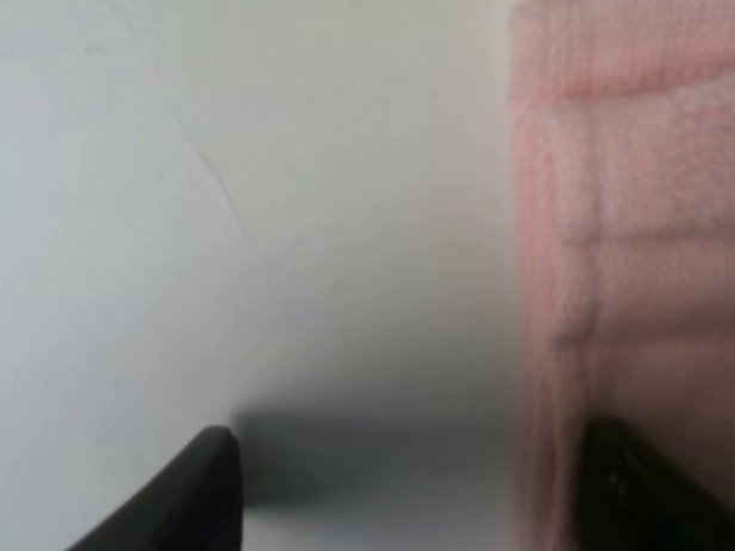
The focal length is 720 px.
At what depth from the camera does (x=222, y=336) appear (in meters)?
0.110

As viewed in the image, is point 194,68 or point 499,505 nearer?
point 194,68

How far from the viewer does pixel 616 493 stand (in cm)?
9.7

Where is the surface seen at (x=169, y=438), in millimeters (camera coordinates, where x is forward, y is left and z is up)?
(115, 31, -26)

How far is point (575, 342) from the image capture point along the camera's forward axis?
109mm

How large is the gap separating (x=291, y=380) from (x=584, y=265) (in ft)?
0.155

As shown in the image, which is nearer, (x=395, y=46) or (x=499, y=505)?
(x=395, y=46)

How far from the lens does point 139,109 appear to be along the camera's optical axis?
0.099m

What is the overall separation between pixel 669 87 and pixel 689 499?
5.4 cm

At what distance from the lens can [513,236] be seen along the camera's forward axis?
105 millimetres

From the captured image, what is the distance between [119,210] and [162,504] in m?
0.041

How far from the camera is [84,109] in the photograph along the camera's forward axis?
0.323ft

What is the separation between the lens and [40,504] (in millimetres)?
118

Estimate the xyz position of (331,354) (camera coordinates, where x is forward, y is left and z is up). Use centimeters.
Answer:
(11.1, 0.5, -1.2)

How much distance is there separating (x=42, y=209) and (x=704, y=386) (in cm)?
10.2

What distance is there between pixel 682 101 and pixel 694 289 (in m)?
0.027

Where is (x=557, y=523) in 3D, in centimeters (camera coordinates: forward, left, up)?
(11.7, -3.1, -4.0)

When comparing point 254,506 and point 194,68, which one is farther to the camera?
point 254,506

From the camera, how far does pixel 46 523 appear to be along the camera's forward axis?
12.0 centimetres

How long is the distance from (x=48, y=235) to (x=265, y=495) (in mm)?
53

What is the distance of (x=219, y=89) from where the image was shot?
9.8cm
